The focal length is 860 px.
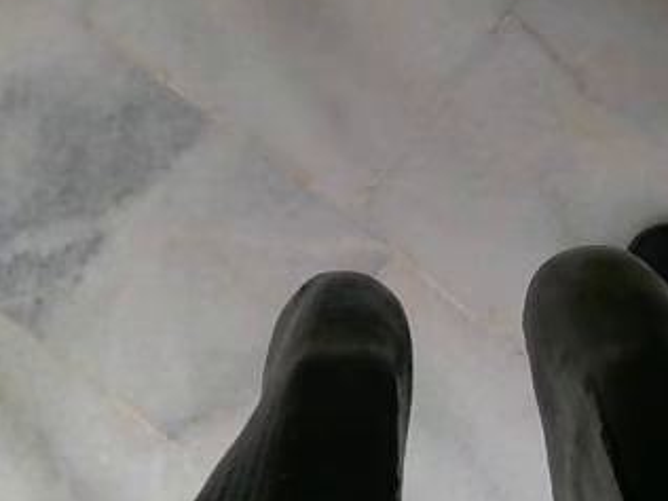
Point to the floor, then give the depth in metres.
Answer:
(47, 83), 0.752 metres

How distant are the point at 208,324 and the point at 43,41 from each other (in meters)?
0.276

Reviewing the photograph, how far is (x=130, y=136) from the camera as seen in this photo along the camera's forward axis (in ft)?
2.402

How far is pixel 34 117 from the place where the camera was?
0.758 meters

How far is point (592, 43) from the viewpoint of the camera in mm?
620

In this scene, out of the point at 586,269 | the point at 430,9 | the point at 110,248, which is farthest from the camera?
the point at 110,248

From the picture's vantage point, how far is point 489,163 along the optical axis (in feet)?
2.133

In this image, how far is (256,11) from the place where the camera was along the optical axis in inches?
27.25

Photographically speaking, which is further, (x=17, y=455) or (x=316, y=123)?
(x=17, y=455)

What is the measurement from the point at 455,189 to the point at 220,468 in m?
0.592

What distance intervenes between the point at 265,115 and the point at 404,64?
119 mm

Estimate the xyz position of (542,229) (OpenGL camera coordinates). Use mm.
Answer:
(158, 16, -644)

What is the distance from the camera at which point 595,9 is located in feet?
2.027

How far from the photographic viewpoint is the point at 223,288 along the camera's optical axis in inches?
28.49

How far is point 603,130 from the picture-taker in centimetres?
62.4

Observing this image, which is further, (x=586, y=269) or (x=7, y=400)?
(x=7, y=400)

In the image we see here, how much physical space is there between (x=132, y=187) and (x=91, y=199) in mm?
40

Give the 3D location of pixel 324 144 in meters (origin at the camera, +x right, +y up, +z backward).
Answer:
(-0.006, 0.083, -0.685)
